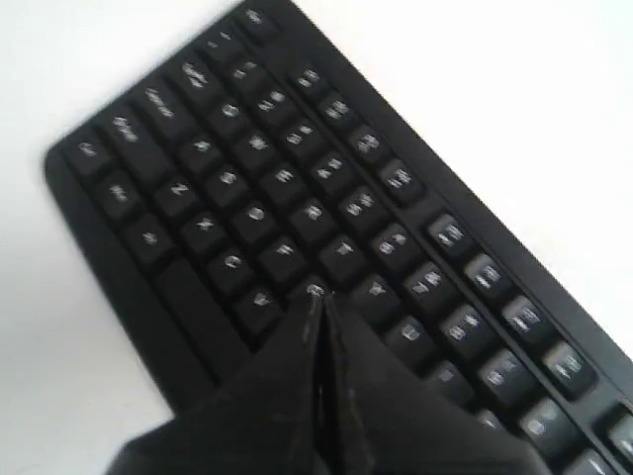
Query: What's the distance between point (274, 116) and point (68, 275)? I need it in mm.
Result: 115 millimeters
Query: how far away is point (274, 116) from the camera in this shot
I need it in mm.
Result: 207 millimeters
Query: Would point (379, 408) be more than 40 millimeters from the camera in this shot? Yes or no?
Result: yes
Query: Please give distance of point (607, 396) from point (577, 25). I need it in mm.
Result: 168 millimeters
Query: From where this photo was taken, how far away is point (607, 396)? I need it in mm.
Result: 171 millimeters
